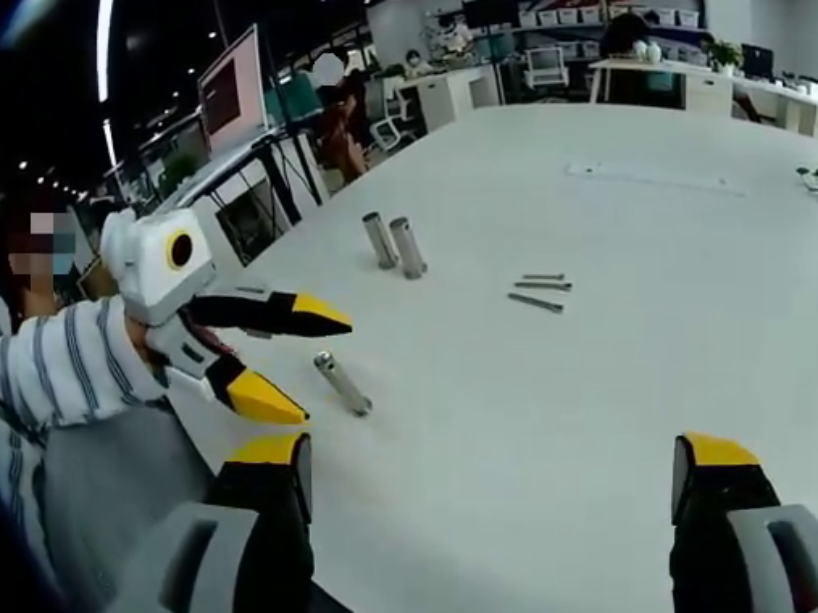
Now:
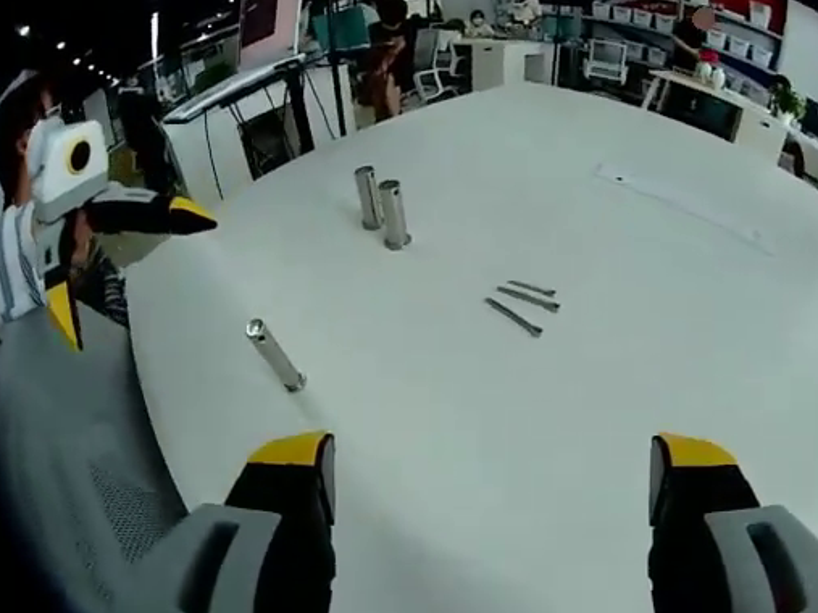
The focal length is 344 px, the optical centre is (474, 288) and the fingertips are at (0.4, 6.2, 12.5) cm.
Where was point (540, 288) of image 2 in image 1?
[551, 275]
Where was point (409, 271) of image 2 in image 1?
[434, 292]
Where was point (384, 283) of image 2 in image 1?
[416, 306]
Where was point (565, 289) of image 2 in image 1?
[572, 272]
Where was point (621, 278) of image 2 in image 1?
[616, 250]
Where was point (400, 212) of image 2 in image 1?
[413, 244]
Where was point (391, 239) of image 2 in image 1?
[410, 270]
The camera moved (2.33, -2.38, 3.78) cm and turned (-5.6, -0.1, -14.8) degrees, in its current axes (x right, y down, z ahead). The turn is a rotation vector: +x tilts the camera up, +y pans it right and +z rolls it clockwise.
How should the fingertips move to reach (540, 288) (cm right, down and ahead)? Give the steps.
In image 1: (551, 275)
Lens distortion: small
Corrected for the turn = (551, 275) rotated by (5.6, 0.1, 14.8) degrees = (557, 262)
Shift in y = 262 − 288 = -26 px
Pixels from centre = 262 − 288 = -26 px
Depth = (focal length × move down − pixels from centre × move ahead) / shift = (344 × (-2.38) − (-26) × 3.78) / (-26) = (-818.72 − (-98.28)) / (-26) = -720.44 / (-26) = 27.7 cm
Right of the camera = (x − centre x) × depth / focal length = (540 − 474) × 27.7 / 344 = 5.3 cm
Down from the camera = (y − centre y) × depth / focal length = (288 − 288) × 27.7 / 344 = 0.0 cm
Offset = (right, down, depth) − fingertips = (5.3, 0.0, 27.7) − (0.4, 6.2, 12.5) = (4.9, -6.2, 15.2) cm
Would closing now pinch that exact spot? no
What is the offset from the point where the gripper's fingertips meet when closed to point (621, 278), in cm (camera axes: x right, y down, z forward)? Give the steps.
In image 1: (616, 250)
Lens distortion: small
Corrected for the turn = (616, 250) rotated by (5.6, 0.1, 14.8) degrees = (628, 254)
Shift in y = 254 − 278 = -24 px
Pixels from centre = 254 − 288 = -34 px
Depth = (focal length × move down − pixels from centre × move ahead) / shift = (344 × (-2.38) − (-34) × 3.78) / (-24) = (-818.72 − (-128.52)) / (-24) = -690.2 / (-24) = 28.8 cm
Right of the camera ≈ 13.2 cm
Down from the camera ≈ -0.9 cm
Offset = (right, down, depth) − fingertips = (13.2, -0.9, 28.8) − (0.4, 6.2, 12.5) = (12.8, -7.1, 16.3) cm
Would closing now pinch that exact spot? no
